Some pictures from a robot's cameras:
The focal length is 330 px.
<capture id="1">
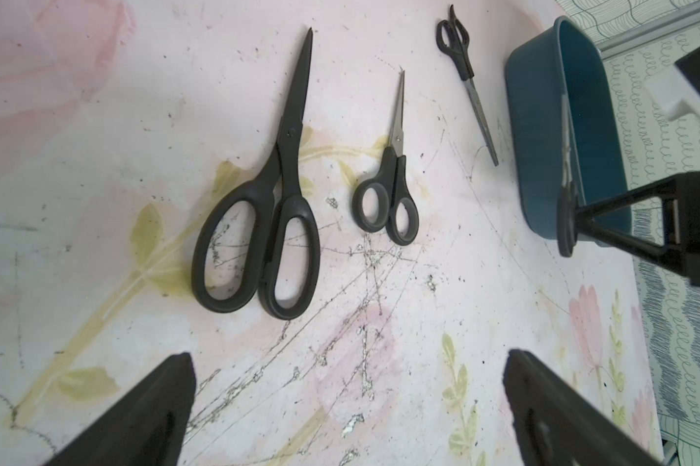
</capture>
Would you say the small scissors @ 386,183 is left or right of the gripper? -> right
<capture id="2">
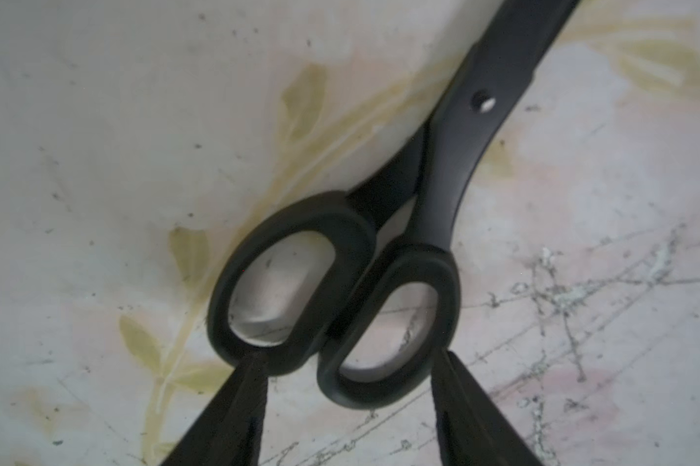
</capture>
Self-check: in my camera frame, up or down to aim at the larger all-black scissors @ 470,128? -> up
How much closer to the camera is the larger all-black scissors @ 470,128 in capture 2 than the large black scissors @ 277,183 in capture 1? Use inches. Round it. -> 5
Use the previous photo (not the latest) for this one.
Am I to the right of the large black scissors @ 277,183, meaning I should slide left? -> yes
